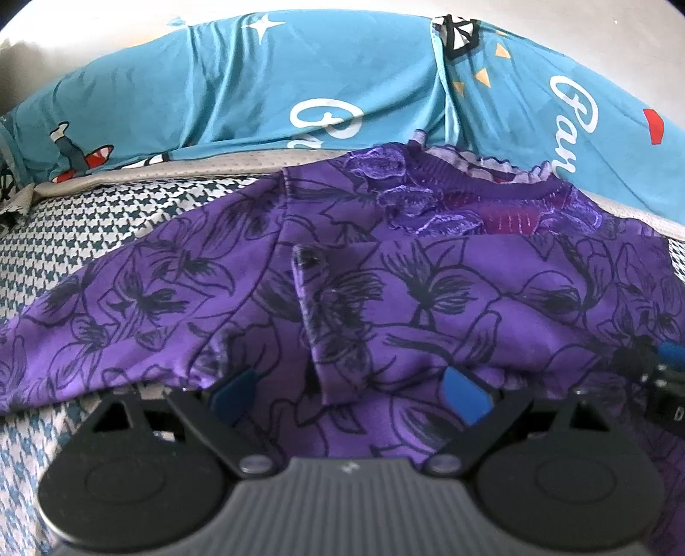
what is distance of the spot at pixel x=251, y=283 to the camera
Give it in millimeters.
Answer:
200mm
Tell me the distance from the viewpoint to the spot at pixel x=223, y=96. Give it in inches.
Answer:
11in
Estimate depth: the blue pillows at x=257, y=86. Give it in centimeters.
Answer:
28cm
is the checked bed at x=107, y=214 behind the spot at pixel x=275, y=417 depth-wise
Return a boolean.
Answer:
True
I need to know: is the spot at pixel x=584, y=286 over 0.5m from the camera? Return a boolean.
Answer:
False
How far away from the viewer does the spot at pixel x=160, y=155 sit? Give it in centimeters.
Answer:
30cm
